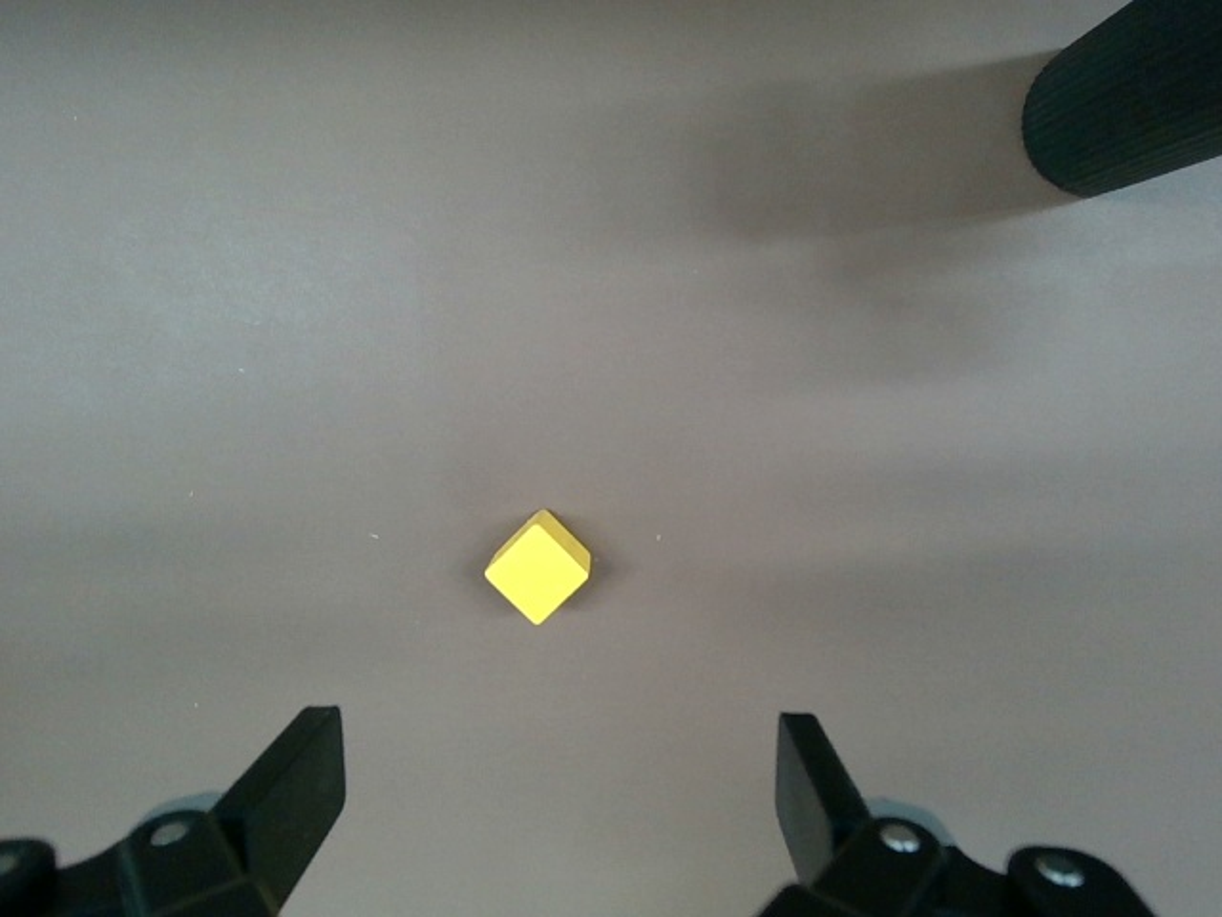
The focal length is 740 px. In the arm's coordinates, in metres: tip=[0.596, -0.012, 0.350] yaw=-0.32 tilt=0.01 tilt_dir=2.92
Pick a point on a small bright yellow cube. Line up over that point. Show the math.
Small bright yellow cube: at (541, 564)
Where the gripper would land: (602, 488)
Error right in the picture ~ -0.038 m
Error up in the picture ~ -0.039 m
Picture right, in the arm's axes = (cos(yaw), sin(yaw)) = (cos(-0.32), sin(-0.32)) = (0.949, -0.315)
Picture up, in the arm's axes = (-sin(yaw), cos(yaw)) = (0.315, 0.949)
Move = error right * picture right + error up * picture up = -0.038 * (0.949, -0.315) + (-0.039) * (0.315, 0.949) = (-0.048, -0.025) m
New position = tip + move = (0.596, -0.012) + (-0.048, -0.025) = (0.548, -0.037) m
Distance to move = sqrt((-0.048)**2 + (-0.025)**2) = 0.054 m
Lined up before moving (within 0.02 m)? 0.054 >= 0.02, so no
